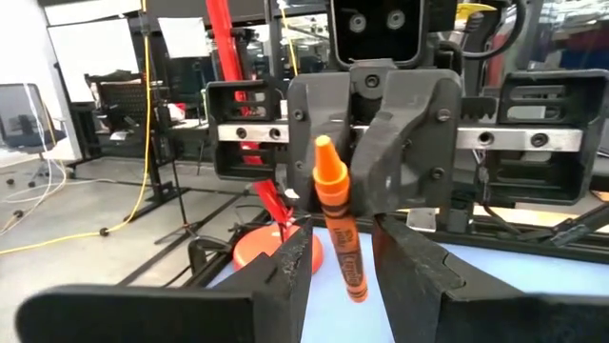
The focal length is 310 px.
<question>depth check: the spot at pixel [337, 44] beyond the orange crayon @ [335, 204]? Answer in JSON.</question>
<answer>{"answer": true}</answer>
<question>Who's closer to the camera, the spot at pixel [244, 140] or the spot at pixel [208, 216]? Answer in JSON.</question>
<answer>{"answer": "spot at pixel [244, 140]"}</answer>
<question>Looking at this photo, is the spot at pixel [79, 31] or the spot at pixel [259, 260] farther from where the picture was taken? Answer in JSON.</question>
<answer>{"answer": "spot at pixel [79, 31]"}</answer>
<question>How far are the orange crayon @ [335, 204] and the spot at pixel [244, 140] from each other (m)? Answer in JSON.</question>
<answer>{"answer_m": 0.11}</answer>
